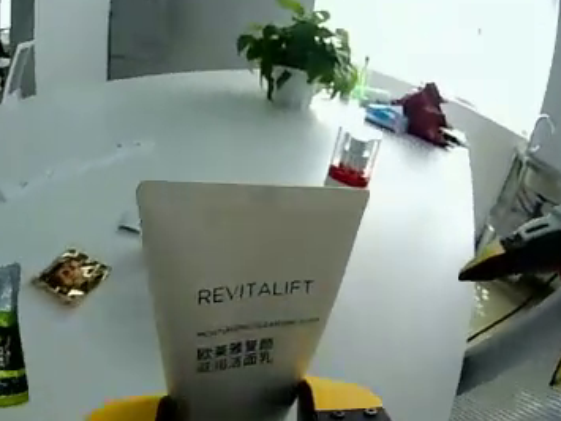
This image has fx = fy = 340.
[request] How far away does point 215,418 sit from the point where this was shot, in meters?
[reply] 0.092 meters
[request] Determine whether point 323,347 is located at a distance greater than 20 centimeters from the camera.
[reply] Yes
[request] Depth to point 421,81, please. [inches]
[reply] 84.3 inches
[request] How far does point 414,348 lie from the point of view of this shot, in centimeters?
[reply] 30.4 centimeters
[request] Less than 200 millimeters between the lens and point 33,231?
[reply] No
